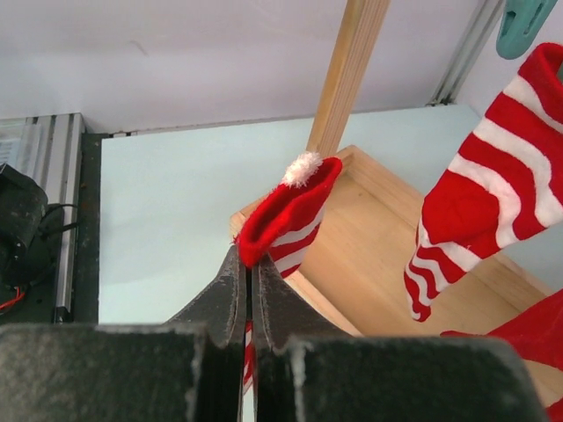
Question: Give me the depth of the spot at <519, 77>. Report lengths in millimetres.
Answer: 207

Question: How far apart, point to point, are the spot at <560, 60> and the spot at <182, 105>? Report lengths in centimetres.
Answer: 60.4

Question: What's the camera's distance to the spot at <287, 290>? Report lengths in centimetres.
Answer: 9.9

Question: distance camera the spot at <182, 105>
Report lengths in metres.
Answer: 0.688

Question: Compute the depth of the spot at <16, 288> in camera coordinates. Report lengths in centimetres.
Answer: 42.2

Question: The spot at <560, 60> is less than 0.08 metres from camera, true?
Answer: nope

